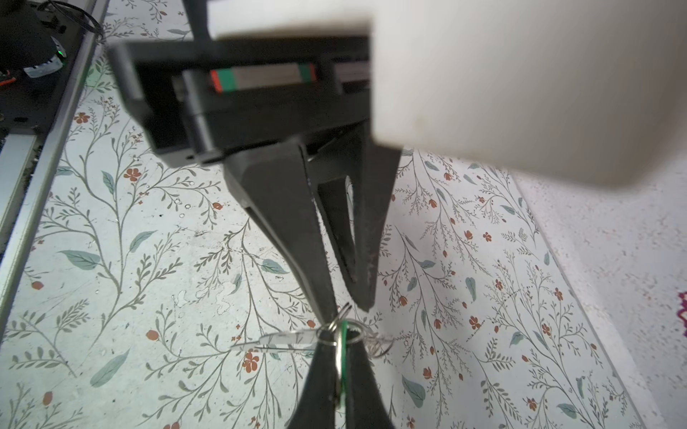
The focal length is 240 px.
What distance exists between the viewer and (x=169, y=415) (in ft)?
0.661

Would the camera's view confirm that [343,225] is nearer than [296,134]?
No

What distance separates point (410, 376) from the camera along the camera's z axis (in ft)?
0.900

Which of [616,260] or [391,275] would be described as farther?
[616,260]

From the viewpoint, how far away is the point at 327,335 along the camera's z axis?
0.088 m

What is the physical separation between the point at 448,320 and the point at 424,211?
0.499ft

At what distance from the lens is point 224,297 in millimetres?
250

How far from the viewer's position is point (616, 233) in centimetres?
39.6

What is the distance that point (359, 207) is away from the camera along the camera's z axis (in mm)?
96

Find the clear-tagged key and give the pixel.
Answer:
(277, 342)

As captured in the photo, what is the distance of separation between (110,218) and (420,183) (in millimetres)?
410

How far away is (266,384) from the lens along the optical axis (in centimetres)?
23.0

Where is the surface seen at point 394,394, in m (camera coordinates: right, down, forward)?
(0.058, 0.190, 0.262)

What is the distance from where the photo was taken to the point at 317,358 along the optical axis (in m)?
0.077

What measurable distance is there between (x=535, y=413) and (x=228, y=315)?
39.0 cm

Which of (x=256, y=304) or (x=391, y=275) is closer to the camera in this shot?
(x=256, y=304)

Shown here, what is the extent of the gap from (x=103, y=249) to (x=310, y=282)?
26.6cm

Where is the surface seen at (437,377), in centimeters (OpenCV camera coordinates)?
(11.3, 18.7, 28.3)
